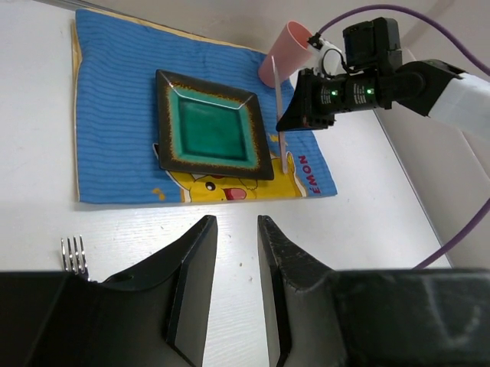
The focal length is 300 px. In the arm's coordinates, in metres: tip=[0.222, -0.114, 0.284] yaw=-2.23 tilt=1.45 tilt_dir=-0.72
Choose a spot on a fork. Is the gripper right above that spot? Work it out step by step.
Fork: at (77, 260)
Spot straight below the gripper: (138, 309)
Gap right in the picture ≈ -0.081 m
Gap up in the picture ≈ 0.049 m
Picture right, in the arm's axes = (cos(yaw), sin(yaw)) = (cos(-2.23), sin(-2.23)) = (-0.612, -0.790)
Picture up, in the arm's axes = (-sin(yaw), cos(yaw)) = (0.790, -0.612)
Move = gap right · picture right + gap up · picture up = -0.081 · (-0.612, -0.790) + 0.049 · (0.790, -0.612) = (0.088, 0.034) m
Target = tip + move = (0.222, -0.114) + (0.088, 0.034) = (0.310, -0.080) m
Length of the move = √(0.088² + 0.034²) = 0.094 m
Lined up (within 0.02 m)? 0.094 ≥ 0.02, so no
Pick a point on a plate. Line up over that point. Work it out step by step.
Plate: at (211, 133)
Spot straight below the gripper: (138, 309)
Gap right in the picture ≈ 0.071 m
Gap up in the picture ≈ 0.298 m
Picture right, in the arm's axes = (cos(yaw), sin(yaw)) = (cos(-2.23), sin(-2.23)) = (-0.612, -0.790)
Picture up, in the arm's axes = (-sin(yaw), cos(yaw)) = (0.790, -0.612)
Move = gap right · picture right + gap up · picture up = 0.071 · (-0.612, -0.790) + 0.298 · (0.790, -0.612) = (0.192, -0.238) m
Target = tip + move = (0.222, -0.114) + (0.192, -0.238) = (0.414, -0.352) m
Length of the move = √(0.192² + (-0.238)²) = 0.306 m
Lined up already (within 0.02 m)? 0.306 ≥ 0.02, so no
